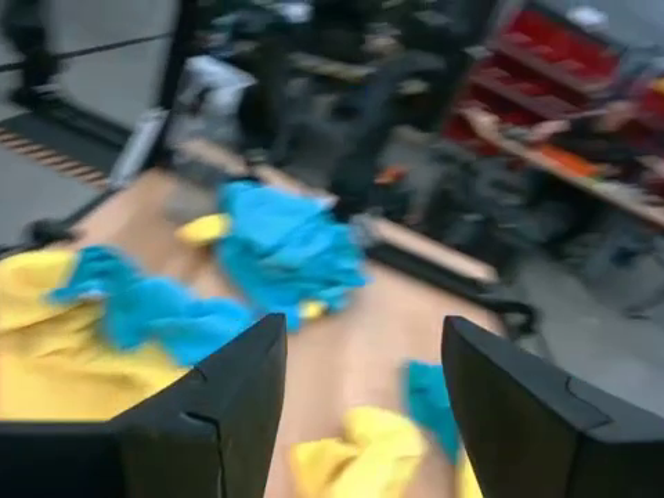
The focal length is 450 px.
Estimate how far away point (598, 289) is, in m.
3.518
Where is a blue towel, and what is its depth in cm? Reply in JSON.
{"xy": [426, 399], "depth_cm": 59.2}
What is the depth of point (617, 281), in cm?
385.0
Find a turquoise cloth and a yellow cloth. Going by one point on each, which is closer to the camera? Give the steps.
Turquoise cloth: at (157, 311), depth ≈ 50.1 cm
Yellow cloth: at (356, 465), depth ≈ 45.2 cm
Compare the depths: 45.2 < 50.1
Answer: yellow cloth
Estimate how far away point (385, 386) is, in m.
0.618
